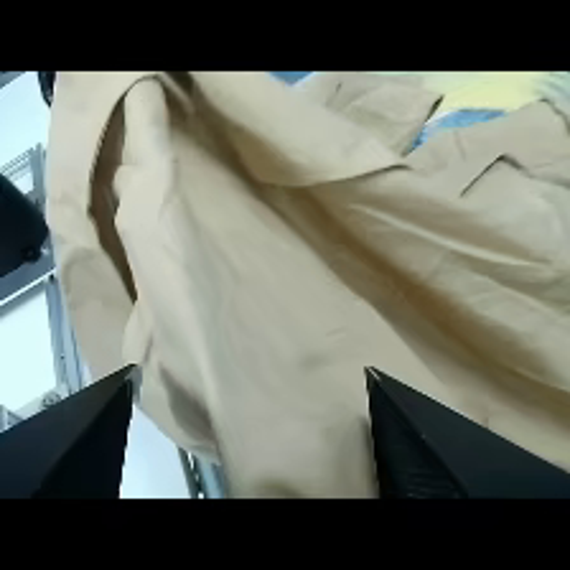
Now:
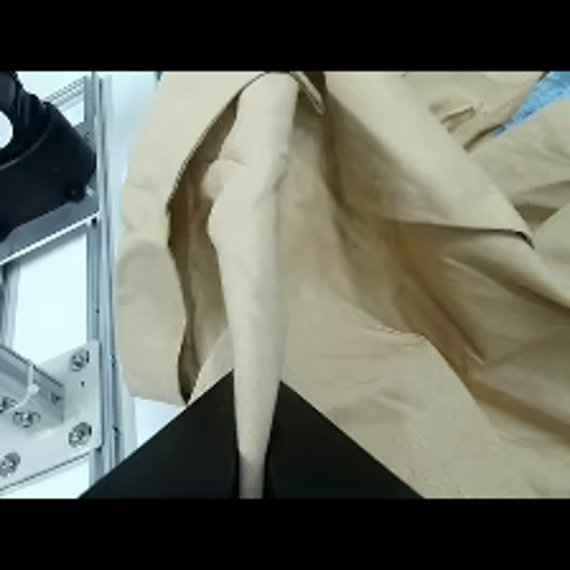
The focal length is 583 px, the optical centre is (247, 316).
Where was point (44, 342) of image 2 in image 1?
[14, 392]
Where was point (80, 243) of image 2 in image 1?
[39, 299]
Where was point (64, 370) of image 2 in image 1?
[37, 410]
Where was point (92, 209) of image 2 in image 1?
[49, 266]
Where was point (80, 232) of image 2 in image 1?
[38, 290]
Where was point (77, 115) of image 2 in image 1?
[27, 184]
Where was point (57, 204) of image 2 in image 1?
[15, 266]
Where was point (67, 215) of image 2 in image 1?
[25, 274]
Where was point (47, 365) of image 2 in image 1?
[22, 411]
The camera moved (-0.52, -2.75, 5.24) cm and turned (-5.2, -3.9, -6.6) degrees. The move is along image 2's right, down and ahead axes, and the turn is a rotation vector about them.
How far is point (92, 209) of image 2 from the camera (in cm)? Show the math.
Match in image 1: (49, 266)
Lens distortion: small
With the camera's turn undone = (49, 266) rotated by (5.2, 3.9, 6.6) degrees = (100, 194)
Parallax in y = 194 - 209 = -15 px
Pixels from centre = 194 - 316 = -122 px
Depth = (focal length * move down - pixels from centre * move ahead) / parallax = (583 * (-2.75) - (-122) * 5.24) / (-15) = (-1603.25 - (-639.28)) / (-15) = -963.97 / (-15) = 64.3 cm
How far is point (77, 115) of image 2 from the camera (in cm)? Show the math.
Match in image 1: (27, 184)
Lens distortion: small
With the camera's turn undone = (27, 184) rotated by (5.2, 3.9, 6.6) degrees = (86, 108)
Parallax in x = 86 - 77 = 9 px, too small to triangulate
Depth ≈ 80.2 cm
